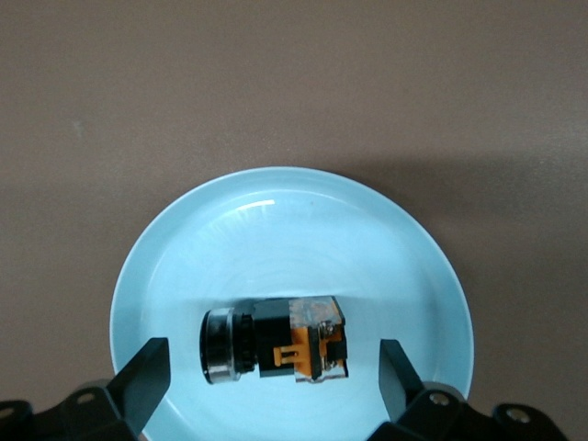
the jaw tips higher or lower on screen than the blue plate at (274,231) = lower
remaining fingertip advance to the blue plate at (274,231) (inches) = 1
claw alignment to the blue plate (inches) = left by 0 / up by 2
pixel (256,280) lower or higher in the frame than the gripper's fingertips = higher
